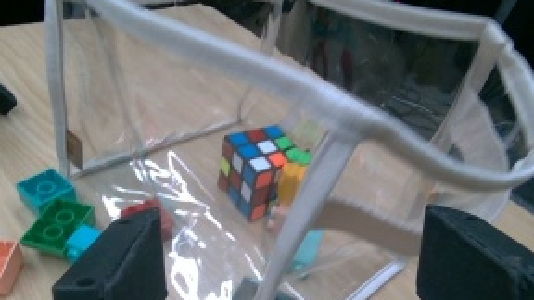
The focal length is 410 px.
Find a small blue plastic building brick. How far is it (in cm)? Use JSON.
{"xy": [45, 187], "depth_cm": 32.3}
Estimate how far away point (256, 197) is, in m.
0.341
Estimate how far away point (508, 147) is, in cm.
18.6
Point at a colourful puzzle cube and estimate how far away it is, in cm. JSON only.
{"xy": [254, 150], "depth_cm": 34.1}
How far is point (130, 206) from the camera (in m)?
0.349
